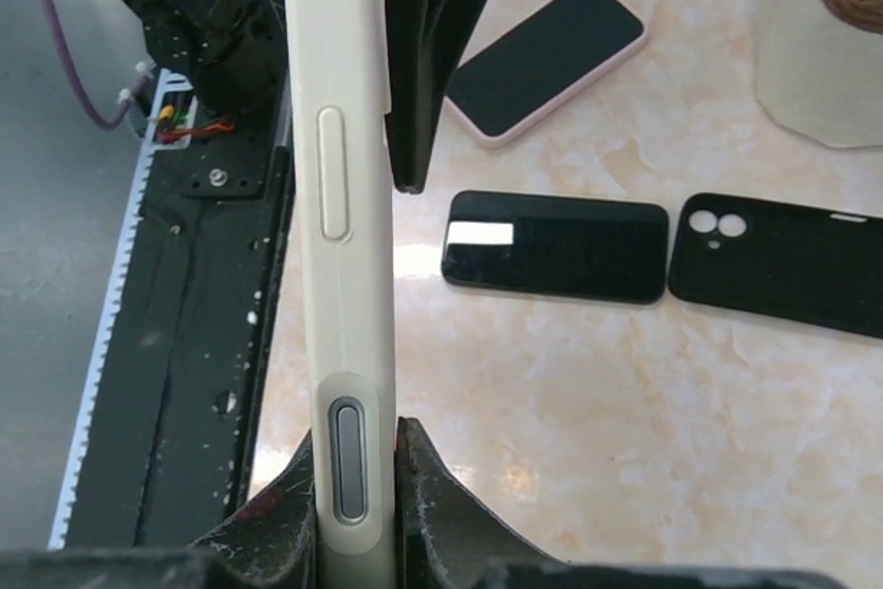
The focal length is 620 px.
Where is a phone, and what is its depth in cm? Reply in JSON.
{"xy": [539, 244], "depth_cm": 42.6}
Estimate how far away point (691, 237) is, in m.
0.409
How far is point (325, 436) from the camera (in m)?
0.086
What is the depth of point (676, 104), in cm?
44.4
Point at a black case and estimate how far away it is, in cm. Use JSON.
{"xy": [830, 269], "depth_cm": 38.5}
